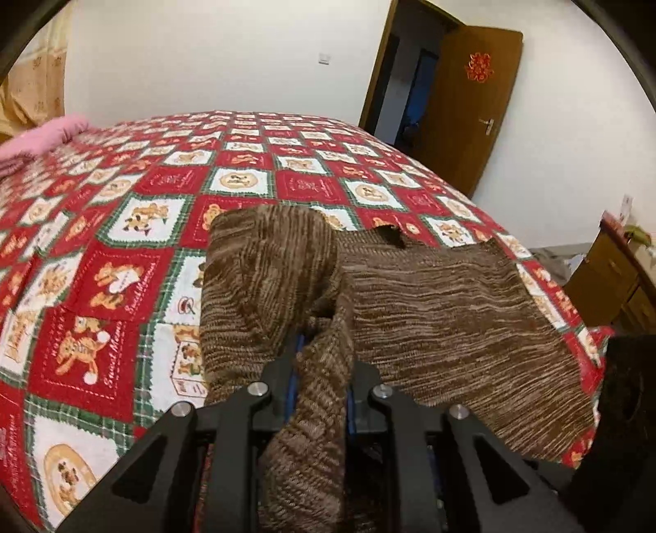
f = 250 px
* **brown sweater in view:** YES.
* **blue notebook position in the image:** Not in the image.
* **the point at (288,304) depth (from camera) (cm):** 12.9
